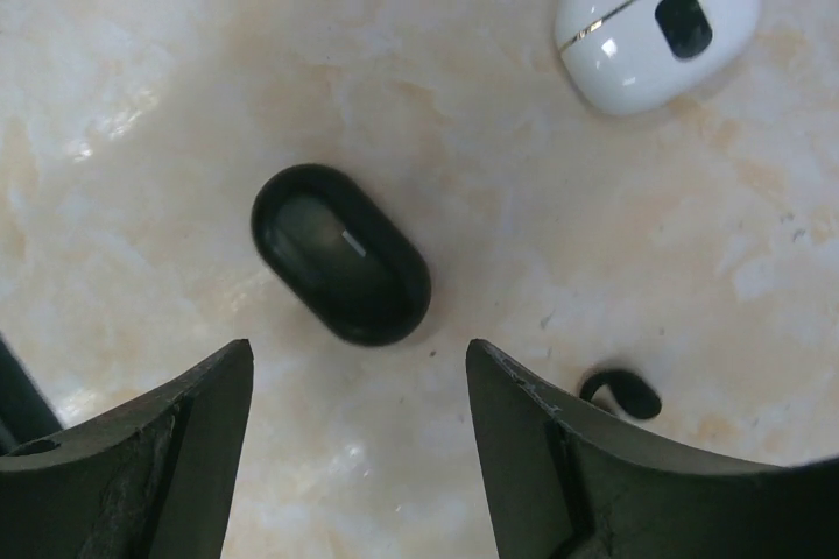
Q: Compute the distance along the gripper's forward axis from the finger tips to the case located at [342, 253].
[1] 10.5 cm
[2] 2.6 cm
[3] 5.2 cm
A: [2]
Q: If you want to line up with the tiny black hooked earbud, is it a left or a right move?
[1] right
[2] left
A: [1]
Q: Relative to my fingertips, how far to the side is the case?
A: 0.5 cm to the left
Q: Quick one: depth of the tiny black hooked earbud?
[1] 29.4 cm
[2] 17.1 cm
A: [2]
